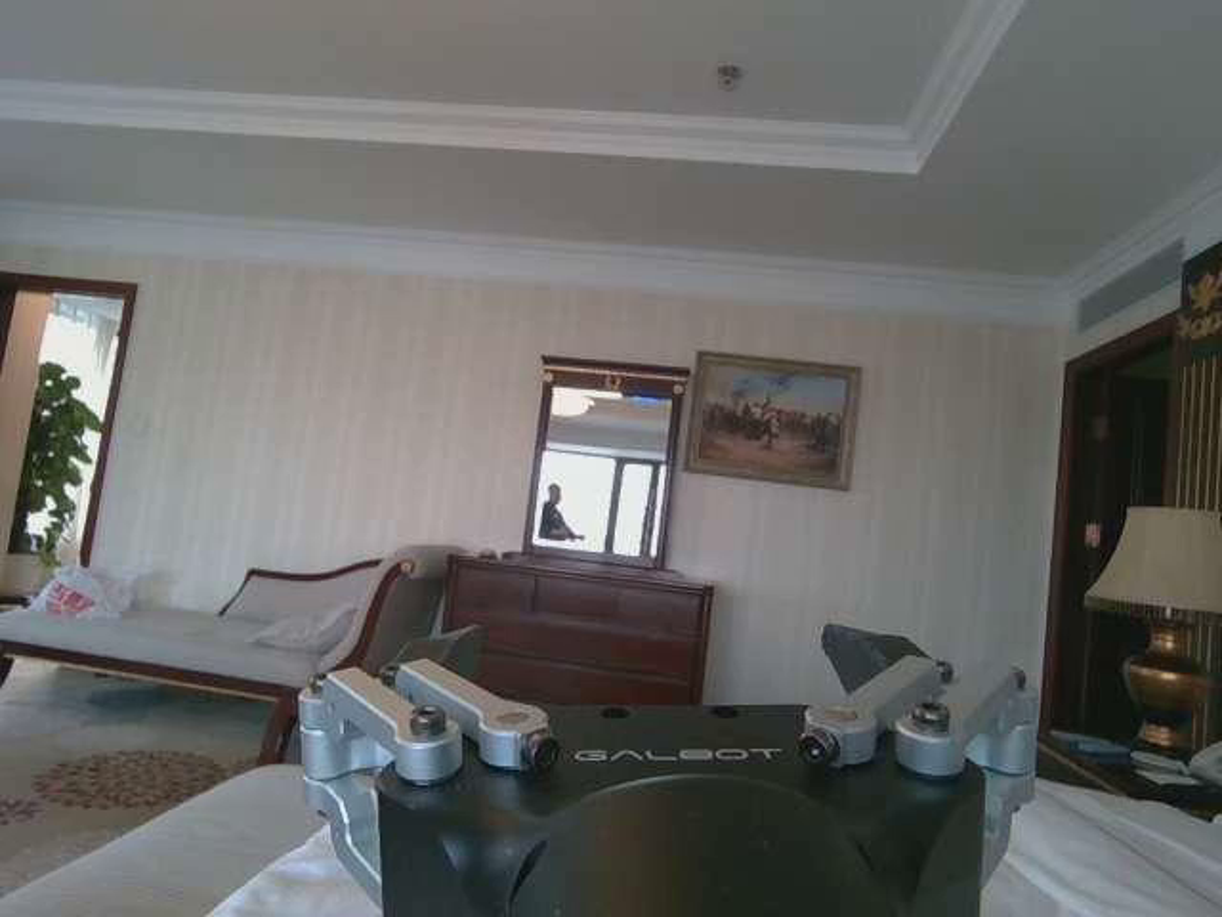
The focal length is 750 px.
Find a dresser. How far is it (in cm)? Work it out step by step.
Location: (583, 633)
Opposite edges: (443, 619), (705, 646)
Apparent span = √((705 − 443)² + (646 − 619)²) = 263 px
Physical span ≈ 112.9 cm
Depth = focal length × physical span ÷ apparent span = 750 × 112.9 ÷ 263 = 322.0 cm
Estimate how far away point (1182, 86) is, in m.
2.134
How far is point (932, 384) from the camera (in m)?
3.609
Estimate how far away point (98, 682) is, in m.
3.638
